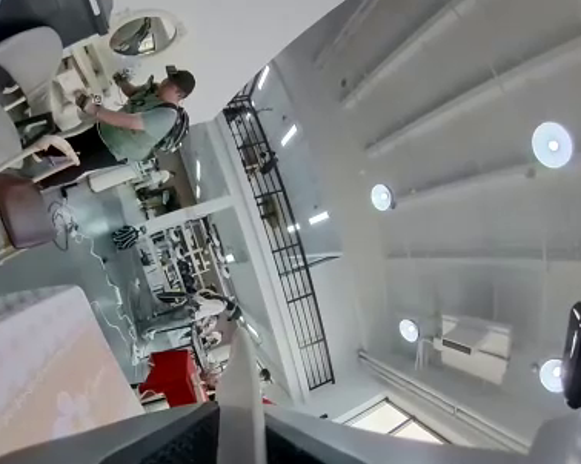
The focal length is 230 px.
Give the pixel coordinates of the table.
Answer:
(22, 374)

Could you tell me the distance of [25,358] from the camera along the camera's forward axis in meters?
0.217

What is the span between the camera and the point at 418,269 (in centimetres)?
535.6

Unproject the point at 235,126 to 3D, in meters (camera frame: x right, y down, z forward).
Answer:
(-1.285, -2.772, 5.826)

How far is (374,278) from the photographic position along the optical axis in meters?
6.232

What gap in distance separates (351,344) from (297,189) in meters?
5.221

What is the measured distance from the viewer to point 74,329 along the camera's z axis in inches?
17.20

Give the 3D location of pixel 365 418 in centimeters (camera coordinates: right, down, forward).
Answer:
(194.3, 399.7, 420.7)

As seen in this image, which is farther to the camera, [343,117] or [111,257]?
[343,117]

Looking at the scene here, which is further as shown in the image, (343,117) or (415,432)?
(343,117)

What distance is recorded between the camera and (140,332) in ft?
7.974

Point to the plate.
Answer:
(240, 460)

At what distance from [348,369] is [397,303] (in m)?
2.184

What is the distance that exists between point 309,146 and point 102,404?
6794mm

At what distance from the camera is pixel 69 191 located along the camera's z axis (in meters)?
1.809

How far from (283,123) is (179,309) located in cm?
704.8

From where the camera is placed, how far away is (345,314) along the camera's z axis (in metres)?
5.918

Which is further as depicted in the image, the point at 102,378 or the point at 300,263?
the point at 300,263

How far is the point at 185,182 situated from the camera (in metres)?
7.599
